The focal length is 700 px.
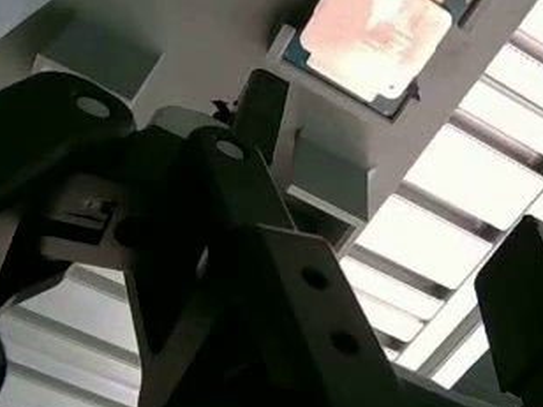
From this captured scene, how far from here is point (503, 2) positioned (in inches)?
9.66

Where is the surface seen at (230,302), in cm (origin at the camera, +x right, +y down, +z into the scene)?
(-0.5, 1.3, 9.1)

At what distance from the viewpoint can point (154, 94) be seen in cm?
28.3

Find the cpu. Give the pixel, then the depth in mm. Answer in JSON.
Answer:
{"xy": [379, 29], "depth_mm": 242}

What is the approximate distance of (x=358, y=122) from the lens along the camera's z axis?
0.278 m

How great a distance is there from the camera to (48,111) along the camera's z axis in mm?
102

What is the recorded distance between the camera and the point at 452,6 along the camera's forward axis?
0.238 m

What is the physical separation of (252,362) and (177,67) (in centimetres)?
20.7

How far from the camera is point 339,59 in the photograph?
0.250 metres

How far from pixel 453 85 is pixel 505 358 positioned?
0.507 ft

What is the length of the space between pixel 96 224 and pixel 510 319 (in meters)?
0.083

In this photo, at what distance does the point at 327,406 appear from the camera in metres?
0.070

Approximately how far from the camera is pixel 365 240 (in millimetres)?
317

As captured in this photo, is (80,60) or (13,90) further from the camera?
(80,60)

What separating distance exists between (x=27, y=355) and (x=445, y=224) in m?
0.228

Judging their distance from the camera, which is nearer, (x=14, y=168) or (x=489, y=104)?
(x=14, y=168)

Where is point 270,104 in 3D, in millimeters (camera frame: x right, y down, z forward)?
(0, -19, 135)

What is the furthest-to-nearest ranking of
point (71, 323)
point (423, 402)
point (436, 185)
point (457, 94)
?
point (71, 323) → point (436, 185) → point (457, 94) → point (423, 402)
